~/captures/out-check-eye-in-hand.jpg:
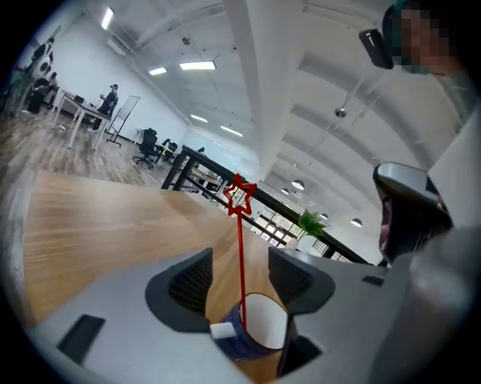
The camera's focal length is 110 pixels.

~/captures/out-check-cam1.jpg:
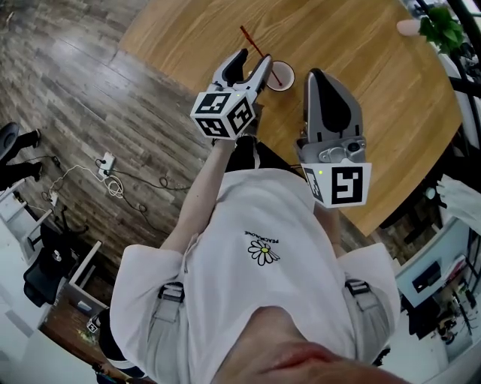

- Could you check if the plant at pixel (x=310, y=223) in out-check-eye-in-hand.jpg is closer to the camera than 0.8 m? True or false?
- true
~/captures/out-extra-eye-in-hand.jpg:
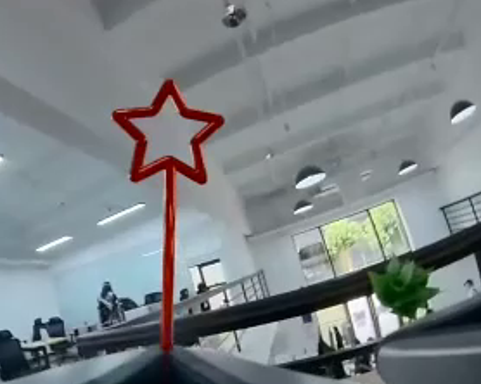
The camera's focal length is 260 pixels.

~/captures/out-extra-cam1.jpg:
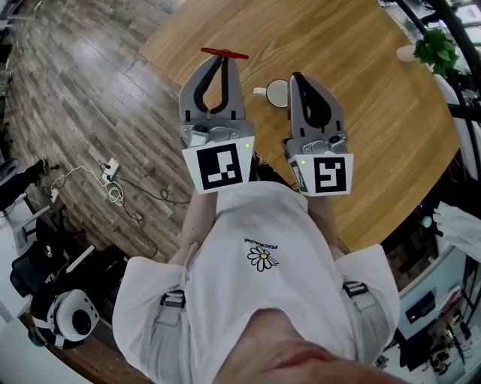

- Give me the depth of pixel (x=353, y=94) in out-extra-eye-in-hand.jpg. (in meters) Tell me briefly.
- Around 4.81 m.
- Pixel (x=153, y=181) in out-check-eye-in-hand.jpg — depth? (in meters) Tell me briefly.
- Maybe 2.37 m.
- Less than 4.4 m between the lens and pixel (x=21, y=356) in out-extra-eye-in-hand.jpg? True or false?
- true
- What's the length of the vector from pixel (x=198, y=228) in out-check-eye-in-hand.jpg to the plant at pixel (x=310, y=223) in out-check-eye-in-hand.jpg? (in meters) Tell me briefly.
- About 0.47 m apart.
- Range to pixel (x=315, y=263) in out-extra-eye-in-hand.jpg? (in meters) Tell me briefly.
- The camera is 6.08 m from pixel (x=315, y=263) in out-extra-eye-in-hand.jpg.
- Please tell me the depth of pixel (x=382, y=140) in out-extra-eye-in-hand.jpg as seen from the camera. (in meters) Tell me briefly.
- Roughly 6.61 m from the viewpoint.
